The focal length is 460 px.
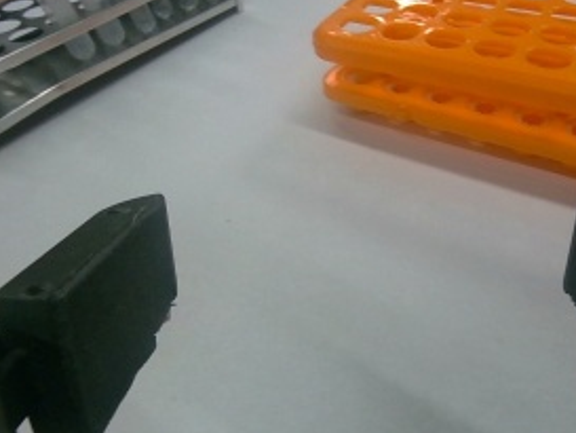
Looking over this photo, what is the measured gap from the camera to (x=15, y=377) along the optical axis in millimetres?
67

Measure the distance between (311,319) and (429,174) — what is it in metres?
0.092

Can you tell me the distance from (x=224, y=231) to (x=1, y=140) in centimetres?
16.7

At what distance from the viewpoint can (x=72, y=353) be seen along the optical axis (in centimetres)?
6.9

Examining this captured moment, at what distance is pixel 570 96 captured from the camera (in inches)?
6.54

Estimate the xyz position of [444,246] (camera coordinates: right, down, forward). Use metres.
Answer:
(0.063, 0.012, 0.180)

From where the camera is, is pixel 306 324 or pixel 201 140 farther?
pixel 201 140

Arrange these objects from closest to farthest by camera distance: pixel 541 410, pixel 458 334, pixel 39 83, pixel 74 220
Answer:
pixel 541 410 → pixel 458 334 → pixel 74 220 → pixel 39 83

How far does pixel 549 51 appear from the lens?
18.2 centimetres

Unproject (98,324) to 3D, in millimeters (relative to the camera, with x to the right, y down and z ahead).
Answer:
(-29, 17, 74)

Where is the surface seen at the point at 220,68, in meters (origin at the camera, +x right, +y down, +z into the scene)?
(-0.044, -0.098, 0.310)

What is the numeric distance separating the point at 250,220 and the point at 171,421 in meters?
0.089

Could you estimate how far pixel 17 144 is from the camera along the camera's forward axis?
0.278 m

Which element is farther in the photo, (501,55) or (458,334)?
(501,55)

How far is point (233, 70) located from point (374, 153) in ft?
0.420

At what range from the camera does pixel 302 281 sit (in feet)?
0.591

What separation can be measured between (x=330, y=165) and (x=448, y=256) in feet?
0.254

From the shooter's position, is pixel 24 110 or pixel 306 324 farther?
pixel 24 110

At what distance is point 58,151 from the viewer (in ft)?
0.881

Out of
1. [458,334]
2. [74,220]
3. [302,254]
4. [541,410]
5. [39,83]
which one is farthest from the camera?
[39,83]

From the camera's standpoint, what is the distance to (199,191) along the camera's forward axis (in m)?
0.228

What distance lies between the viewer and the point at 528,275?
0.537 feet

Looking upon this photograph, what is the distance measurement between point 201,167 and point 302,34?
0.494ft
